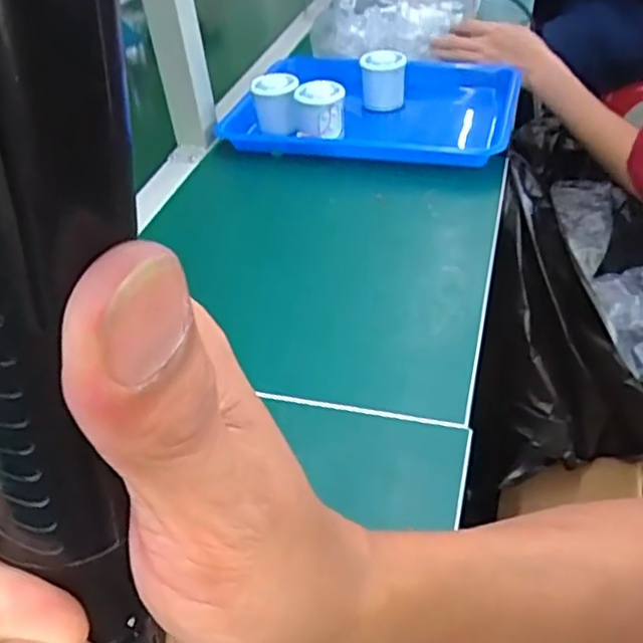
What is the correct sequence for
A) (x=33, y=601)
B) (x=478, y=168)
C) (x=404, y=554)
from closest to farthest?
1. (x=33, y=601)
2. (x=404, y=554)
3. (x=478, y=168)

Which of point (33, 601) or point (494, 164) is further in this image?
point (494, 164)

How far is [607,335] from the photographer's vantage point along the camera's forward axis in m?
0.776

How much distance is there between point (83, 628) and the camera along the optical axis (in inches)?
5.20

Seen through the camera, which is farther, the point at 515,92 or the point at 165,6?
the point at 515,92

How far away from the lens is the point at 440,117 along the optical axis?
36.66 inches

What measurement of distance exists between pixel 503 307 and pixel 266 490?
0.691 meters

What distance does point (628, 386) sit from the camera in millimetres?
774

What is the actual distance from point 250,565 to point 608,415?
789 mm

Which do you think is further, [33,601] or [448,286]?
[448,286]

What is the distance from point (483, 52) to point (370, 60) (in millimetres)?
162

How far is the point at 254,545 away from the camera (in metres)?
0.134

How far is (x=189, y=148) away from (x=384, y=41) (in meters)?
0.326

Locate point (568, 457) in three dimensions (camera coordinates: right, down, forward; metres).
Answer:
(0.312, 0.172, 0.862)

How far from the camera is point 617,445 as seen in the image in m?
0.859

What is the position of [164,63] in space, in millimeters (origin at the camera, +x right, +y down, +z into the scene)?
(-173, -284, 750)

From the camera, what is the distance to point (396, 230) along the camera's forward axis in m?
0.663

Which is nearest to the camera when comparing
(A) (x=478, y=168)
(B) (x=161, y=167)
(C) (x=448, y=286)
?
(C) (x=448, y=286)

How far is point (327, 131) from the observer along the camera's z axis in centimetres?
78.0

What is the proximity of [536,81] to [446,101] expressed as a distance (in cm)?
11.4

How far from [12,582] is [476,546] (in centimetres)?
14.8

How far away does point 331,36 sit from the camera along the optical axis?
959 mm

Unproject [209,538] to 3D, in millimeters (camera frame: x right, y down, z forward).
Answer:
(-21, 40, 126)
